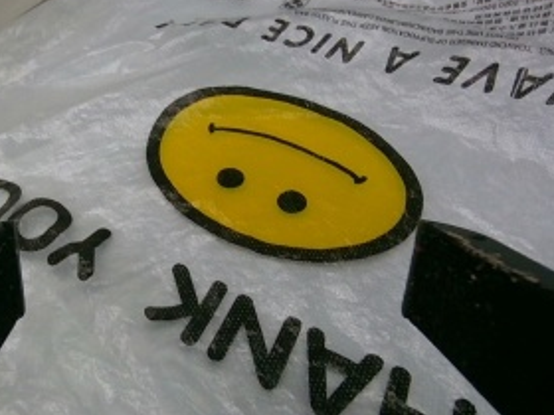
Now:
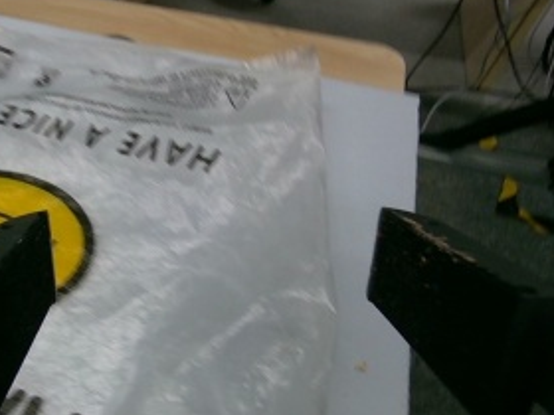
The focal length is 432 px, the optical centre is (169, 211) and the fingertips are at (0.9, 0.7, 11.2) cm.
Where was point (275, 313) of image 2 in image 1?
out of view
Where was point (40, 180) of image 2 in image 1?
[324, 107]
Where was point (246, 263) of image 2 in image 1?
out of view
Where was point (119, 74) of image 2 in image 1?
out of view
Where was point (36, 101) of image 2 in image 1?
[312, 17]
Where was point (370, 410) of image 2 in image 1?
out of view
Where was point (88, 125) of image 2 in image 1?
[389, 46]
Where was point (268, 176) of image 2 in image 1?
out of view
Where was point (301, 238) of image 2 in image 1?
out of view
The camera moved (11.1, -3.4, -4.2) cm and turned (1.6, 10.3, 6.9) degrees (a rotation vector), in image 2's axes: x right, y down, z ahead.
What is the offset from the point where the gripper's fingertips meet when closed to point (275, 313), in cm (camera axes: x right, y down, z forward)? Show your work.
In image 1: out of view, so can't triangulate
Depth ≈ 20.7 cm
Right of the camera = (x - centre x) · depth / focal length = (275 - 169) · 20.7 / 432 = 5.1 cm
Down from the camera = (y - centre y) · depth / focal length = (313 - 211) · 20.7 / 432 = 4.9 cm
Offset = (right, down, depth) - fingertips = (5.1, 4.9, 20.7) - (0.9, 0.7, 11.2) = (4.2, 4.2, 9.5) cm
Would closing now pinch that exact spot? no
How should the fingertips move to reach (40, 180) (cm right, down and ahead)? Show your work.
In image 1: (324, 107)
Lens distortion: small
With the camera's turn undone = (324, 107) rotated by (-1.6, -10.3, -6.9) degrees = (228, 111)
Disparity in x = 228 - 40 = 188 px
Pixels from centre = 228 - 169 = 59 px
Depth = (focal length · move right - pixels from centre · move ahead) / disparity = (432 · 11.1 - 59 · (-4.2)) / 188 = (4795.2 - (-247.8)) / 188 = 5043 / 188 = 26.8 cm
Right of the camera = (x - centre x) · depth / focal length = (40 - 169) · 26.8 / 432 = -8.0 cm
Down from the camera = (y - centre y) · depth / focal length = (180 - 211) · 26.8 / 432 = -1.9 cm
Offset = (right, down, depth) - fingertips = (-8.0, -1.9, 26.8) - (0.9, 0.7, 11.2) = (-8.9, -2.6, 15.6) cm
Would closing now pinch that exact spot? no
